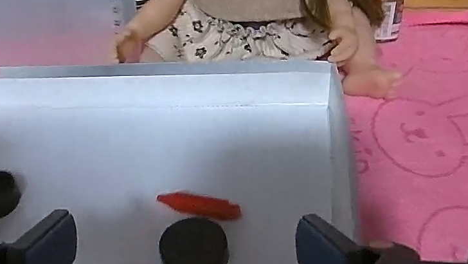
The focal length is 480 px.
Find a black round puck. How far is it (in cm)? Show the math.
Position in the image: (194, 246)
Edges: (161, 257), (227, 241)
Span in the image = √((227 - 161)² + (257 - 241)²) = 68 px
Actual span ≈ 3.2 cm
Depth = focal length × actual span / span in the image = 480 × 3.2 / 68 = 22.6 cm
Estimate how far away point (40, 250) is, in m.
0.109
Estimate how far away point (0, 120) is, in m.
0.344
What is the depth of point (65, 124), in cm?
32.8
